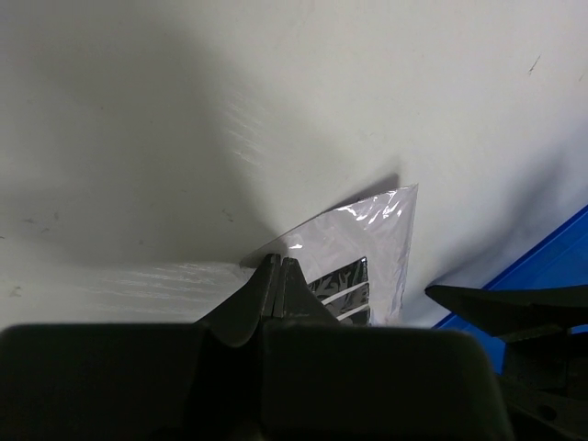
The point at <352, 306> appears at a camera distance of 8 inches.
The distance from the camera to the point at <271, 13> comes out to 3 inches.
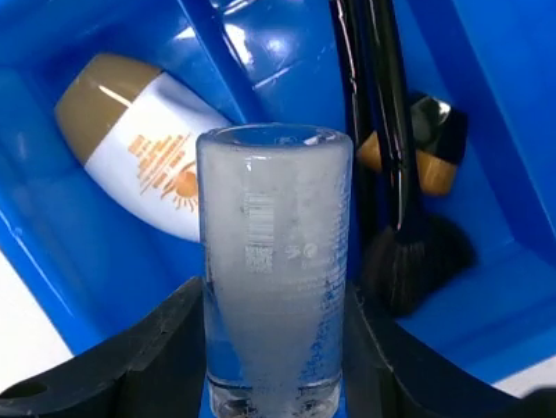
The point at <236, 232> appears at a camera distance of 4 inches.
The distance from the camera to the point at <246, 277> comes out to 4 inches.
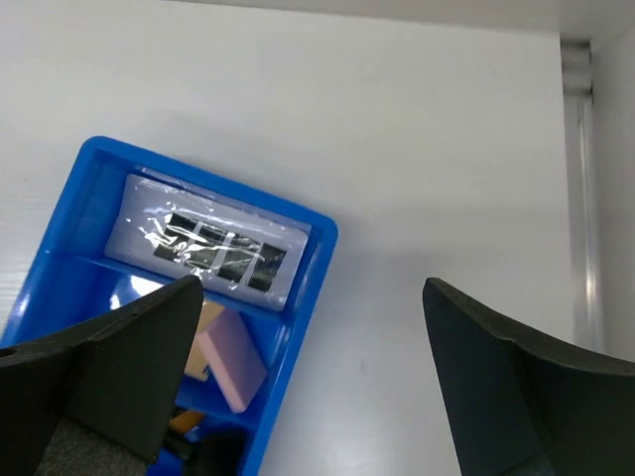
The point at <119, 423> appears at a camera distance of 4 inches.
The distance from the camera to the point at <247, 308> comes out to 13 inches.
